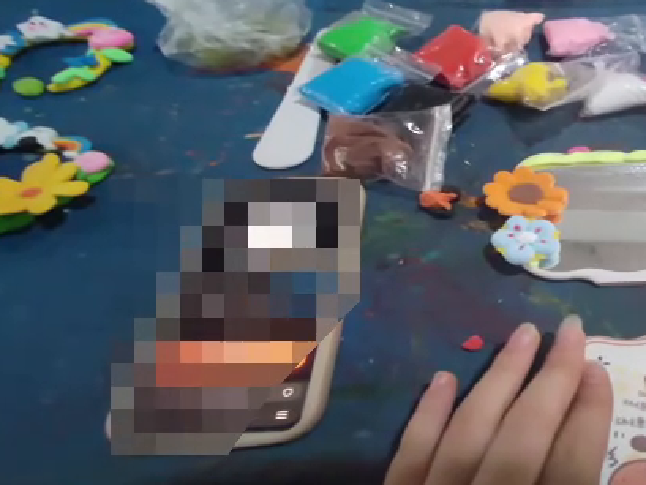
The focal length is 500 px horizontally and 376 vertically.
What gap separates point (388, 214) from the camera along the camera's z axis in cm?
27.3

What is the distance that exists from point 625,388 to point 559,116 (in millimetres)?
208

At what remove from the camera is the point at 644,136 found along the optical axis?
0.809 feet

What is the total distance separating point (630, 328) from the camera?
0.191 m

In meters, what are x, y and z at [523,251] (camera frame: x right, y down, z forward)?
(0.086, 0.007, 0.213)

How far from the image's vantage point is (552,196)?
0.756 ft

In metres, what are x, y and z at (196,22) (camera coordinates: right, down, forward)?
(-0.081, -0.198, 0.381)

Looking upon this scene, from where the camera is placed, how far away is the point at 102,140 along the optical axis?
382 mm

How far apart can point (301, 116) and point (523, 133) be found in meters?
0.140

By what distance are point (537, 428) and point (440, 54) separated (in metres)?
0.292

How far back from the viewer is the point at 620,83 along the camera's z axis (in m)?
0.251

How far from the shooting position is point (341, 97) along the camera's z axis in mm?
321

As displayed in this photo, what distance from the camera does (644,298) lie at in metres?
0.194

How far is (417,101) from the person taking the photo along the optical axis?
0.943 ft

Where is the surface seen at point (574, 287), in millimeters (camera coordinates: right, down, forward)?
(110, 29, 209)
